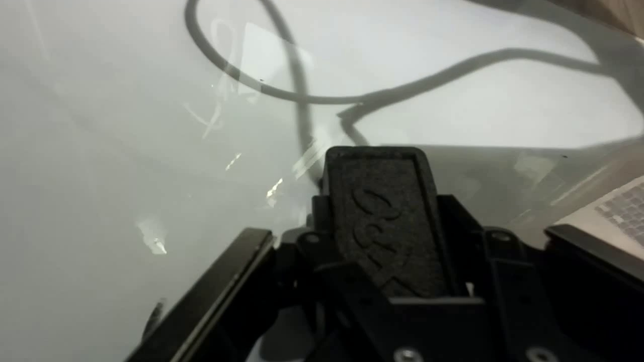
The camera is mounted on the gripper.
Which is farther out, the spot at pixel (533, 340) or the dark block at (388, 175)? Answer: dark block at (388, 175)
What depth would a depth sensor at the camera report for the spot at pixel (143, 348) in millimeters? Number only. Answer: 78
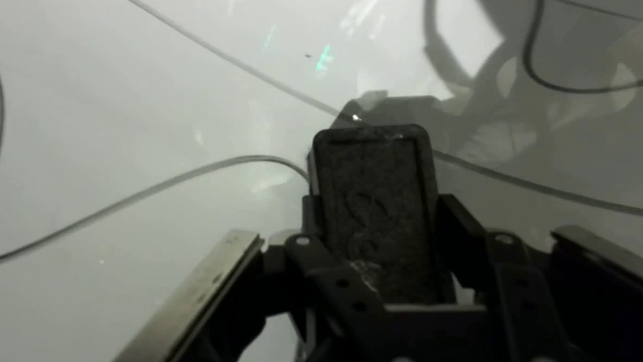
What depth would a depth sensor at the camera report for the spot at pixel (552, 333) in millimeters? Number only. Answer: 80
